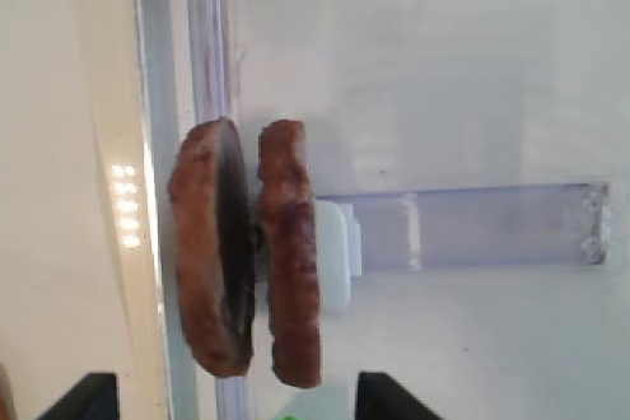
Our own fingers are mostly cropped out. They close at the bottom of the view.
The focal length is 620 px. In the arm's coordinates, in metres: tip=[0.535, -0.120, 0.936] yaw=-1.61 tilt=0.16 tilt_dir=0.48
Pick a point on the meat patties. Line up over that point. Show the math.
Meat patties: at (247, 255)
Spot straight below the gripper: (254, 305)
Error right in the picture ≈ -0.003 m
Error up in the picture ≈ 0.014 m
Picture right, in the arm's axes = (cos(yaw), sin(yaw)) = (cos(-1.61), sin(-1.61)) = (-0.039, -0.999)
Picture up, in the arm's axes = (-sin(yaw), cos(yaw)) = (0.999, -0.039)
Move = error right × picture right + error up × picture up = -0.003 × (-0.039, -0.999) + 0.014 × (0.999, -0.039) = (0.014, 0.002) m
Target = tip + move = (0.535, -0.120) + (0.014, 0.002) = (0.549, -0.118) m
Distance to move = √(0.014² + 0.002²) = 0.014 m
Lined up to begin with (within 0.02 m)? 0.014 < 0.02, so yes
